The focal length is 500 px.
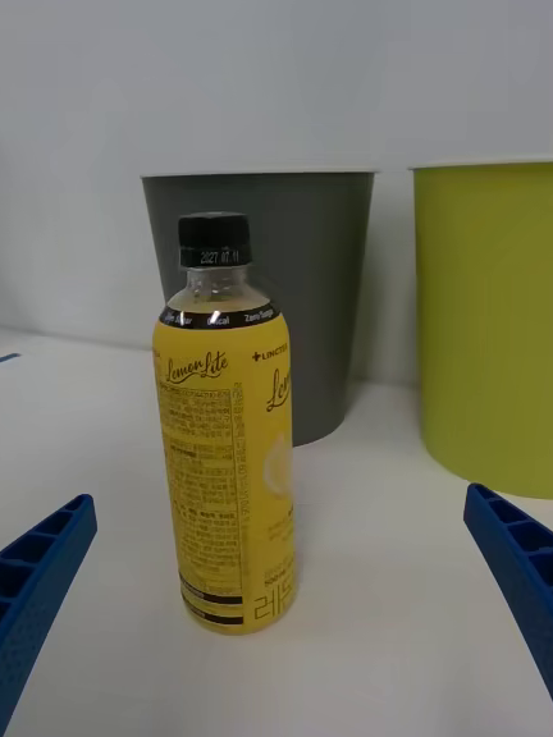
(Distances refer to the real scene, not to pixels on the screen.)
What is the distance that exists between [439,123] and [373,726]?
464mm

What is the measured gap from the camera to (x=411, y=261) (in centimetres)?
51.4

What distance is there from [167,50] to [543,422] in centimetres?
52.3

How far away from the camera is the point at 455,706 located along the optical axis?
0.221m

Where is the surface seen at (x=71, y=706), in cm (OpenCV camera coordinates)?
(-9.2, 15.2, 22.7)

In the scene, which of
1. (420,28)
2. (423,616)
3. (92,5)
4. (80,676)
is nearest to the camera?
(80,676)

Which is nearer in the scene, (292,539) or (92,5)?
(292,539)

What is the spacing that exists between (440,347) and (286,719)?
0.259 m

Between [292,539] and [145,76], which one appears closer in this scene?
[292,539]

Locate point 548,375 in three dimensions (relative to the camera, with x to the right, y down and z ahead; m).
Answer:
(0.179, 0.005, 0.327)

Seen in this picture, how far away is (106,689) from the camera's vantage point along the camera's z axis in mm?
234

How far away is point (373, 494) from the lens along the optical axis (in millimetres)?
372

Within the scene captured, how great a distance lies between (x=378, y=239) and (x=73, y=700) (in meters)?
0.454

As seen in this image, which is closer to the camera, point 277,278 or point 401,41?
point 277,278

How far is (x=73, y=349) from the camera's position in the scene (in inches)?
28.42

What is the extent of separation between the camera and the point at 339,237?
0.383m

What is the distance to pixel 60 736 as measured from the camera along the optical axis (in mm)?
215

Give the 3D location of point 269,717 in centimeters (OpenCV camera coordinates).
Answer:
(-0.3, 15.2, 22.0)

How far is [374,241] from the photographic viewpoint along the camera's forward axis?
0.524m

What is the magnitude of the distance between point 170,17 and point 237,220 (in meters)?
0.451

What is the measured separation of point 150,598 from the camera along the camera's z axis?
0.285m

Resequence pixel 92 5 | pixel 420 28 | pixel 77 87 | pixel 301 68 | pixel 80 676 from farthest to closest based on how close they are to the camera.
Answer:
pixel 77 87, pixel 92 5, pixel 301 68, pixel 420 28, pixel 80 676

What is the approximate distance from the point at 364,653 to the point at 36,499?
262mm
